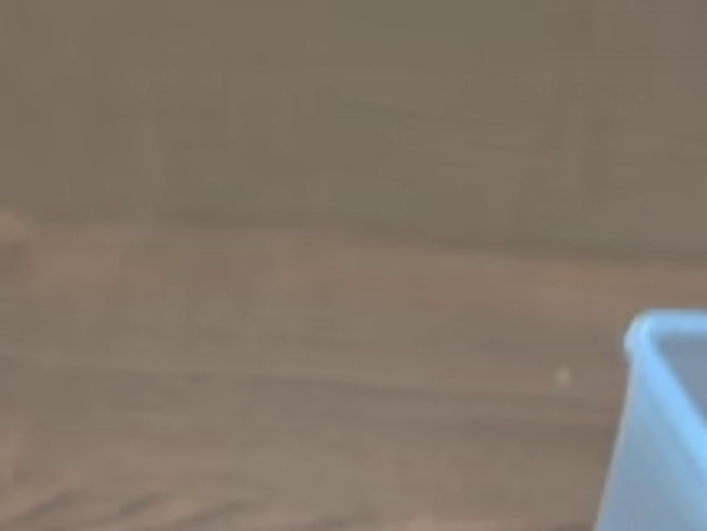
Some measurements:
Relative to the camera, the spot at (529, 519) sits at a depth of 43.8cm.
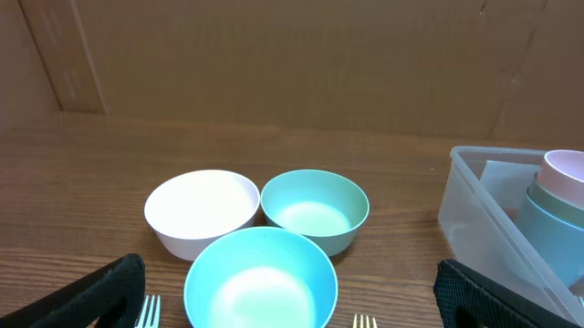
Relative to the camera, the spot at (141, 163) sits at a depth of 47.1cm.
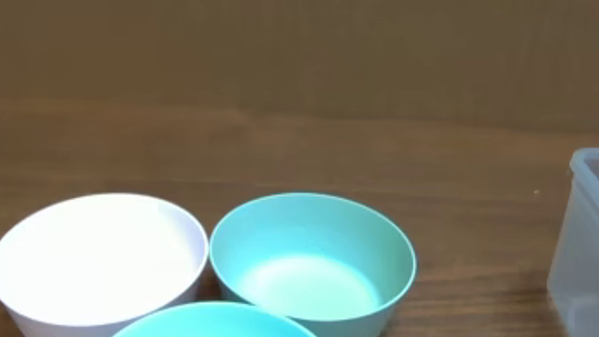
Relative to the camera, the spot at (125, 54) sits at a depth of 59.7cm.
